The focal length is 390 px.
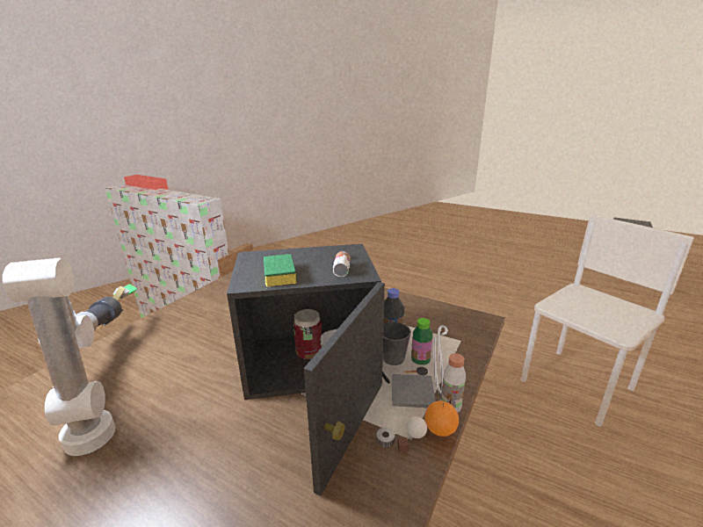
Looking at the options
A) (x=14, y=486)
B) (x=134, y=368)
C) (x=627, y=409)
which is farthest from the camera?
(x=627, y=409)

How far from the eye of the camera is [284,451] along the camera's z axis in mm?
740

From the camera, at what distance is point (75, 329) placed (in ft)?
2.558

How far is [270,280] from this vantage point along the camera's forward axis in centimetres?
76.8

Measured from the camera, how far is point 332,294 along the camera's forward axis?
1025 millimetres

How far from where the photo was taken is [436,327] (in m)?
1.115

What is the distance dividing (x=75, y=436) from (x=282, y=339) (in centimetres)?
47.6

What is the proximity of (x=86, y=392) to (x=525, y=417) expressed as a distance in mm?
1823

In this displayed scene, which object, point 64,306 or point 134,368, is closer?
point 64,306

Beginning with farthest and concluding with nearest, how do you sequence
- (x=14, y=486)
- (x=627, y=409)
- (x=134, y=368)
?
1. (x=627, y=409)
2. (x=134, y=368)
3. (x=14, y=486)

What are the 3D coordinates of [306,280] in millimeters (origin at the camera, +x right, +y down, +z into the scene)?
(-93, 35, 797)

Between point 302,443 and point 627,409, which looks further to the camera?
point 627,409

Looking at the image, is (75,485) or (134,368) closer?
(75,485)

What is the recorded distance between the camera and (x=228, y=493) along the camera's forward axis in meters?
0.664

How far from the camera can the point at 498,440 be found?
5.713 ft

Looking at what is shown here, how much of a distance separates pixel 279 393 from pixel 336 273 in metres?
0.306

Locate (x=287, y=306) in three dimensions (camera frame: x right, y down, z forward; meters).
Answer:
(-0.168, 0.112, 1.018)

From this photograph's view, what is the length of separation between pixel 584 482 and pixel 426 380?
3.848 ft

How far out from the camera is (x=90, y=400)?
0.712 meters

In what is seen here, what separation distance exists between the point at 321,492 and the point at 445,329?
1.892 feet

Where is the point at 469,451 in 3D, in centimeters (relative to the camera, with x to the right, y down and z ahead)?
(51.7, 82.1, 169.3)

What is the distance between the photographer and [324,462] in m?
0.644

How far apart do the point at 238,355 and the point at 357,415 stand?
0.899 ft
